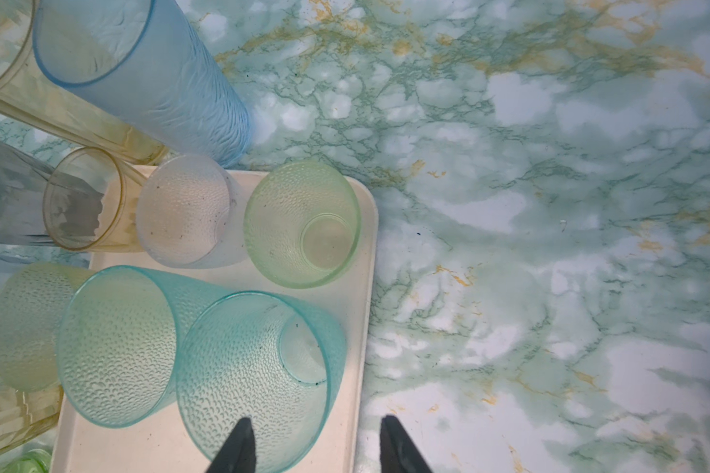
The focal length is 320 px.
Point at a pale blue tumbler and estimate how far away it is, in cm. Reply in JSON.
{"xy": [117, 45], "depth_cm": 23.1}
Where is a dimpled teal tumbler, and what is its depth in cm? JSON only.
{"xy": [133, 310], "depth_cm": 17.4}
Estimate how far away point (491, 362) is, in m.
0.233
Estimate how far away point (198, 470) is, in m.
0.272
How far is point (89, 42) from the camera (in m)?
0.216
